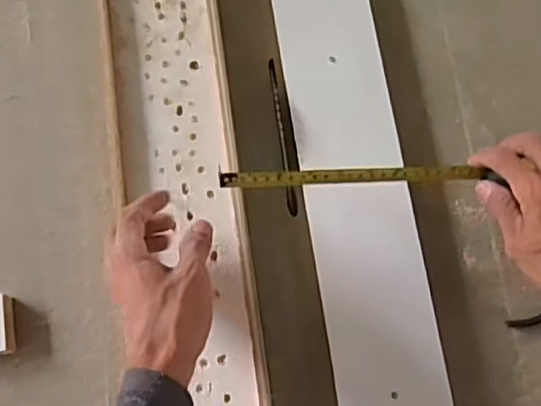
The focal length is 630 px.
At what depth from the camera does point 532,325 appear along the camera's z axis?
53.5 cm

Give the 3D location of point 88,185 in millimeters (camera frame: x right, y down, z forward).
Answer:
(-168, -15, 586)

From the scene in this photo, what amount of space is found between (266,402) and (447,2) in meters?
0.426

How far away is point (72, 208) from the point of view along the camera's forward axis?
0.582 m

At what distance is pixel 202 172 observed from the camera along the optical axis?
1.880ft

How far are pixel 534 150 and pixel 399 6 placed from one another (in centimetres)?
21.5

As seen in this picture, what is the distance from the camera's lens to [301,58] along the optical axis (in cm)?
60.4

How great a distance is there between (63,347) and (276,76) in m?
0.318

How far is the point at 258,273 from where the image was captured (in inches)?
22.37

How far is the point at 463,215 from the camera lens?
0.570m

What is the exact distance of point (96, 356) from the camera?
1.806ft

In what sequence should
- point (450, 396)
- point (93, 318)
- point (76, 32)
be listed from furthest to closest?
point (76, 32), point (93, 318), point (450, 396)

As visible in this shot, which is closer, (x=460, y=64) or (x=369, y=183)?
(x=369, y=183)

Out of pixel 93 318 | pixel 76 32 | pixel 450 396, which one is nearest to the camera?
pixel 450 396

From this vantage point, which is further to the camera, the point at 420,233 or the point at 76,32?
the point at 76,32

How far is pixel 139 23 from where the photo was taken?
0.618 metres

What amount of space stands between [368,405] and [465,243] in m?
0.170

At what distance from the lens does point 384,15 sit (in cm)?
61.7

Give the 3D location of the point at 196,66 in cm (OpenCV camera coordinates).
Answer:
(-7.0, -12.9, 60.5)

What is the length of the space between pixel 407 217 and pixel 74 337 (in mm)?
314

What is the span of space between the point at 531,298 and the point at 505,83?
21.0 centimetres

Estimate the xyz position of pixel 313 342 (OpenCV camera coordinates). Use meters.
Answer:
(0.038, 0.122, 0.542)
